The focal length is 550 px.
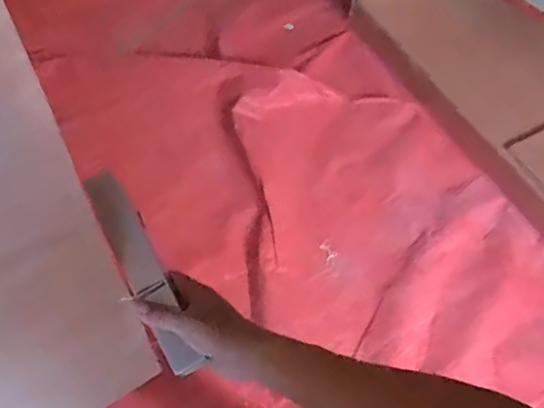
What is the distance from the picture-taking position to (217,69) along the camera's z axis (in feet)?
5.116

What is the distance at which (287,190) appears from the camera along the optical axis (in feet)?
4.961

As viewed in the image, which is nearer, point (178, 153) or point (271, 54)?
point (178, 153)

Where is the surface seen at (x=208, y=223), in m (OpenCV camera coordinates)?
(-0.177, 0.054, 1.523)

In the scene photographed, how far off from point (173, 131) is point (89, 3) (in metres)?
0.403

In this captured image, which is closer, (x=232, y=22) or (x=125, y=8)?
(x=125, y=8)

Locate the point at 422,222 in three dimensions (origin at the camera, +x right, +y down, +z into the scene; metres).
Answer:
(0.413, 0.050, 1.495)

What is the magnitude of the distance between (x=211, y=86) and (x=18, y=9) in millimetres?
537

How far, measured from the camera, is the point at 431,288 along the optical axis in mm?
1465

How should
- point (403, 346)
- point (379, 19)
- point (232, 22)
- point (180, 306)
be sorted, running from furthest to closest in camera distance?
point (379, 19) → point (232, 22) → point (403, 346) → point (180, 306)

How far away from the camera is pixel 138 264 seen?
0.535 m

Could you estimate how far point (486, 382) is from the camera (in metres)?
1.402

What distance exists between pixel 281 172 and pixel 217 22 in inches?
22.27

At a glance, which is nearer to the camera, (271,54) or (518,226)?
(518,226)

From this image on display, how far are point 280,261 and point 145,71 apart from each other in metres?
0.657

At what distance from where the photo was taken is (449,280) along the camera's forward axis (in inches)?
57.74

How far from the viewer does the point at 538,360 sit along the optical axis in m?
1.405

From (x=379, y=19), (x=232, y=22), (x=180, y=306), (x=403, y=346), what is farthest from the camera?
(x=379, y=19)

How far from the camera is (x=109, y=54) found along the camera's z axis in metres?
1.514

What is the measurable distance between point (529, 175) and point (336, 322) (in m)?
0.648

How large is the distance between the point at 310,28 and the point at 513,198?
0.791 m

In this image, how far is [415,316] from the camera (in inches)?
57.27

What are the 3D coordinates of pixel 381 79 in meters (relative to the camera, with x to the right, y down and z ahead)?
(0.324, -0.369, 1.618)
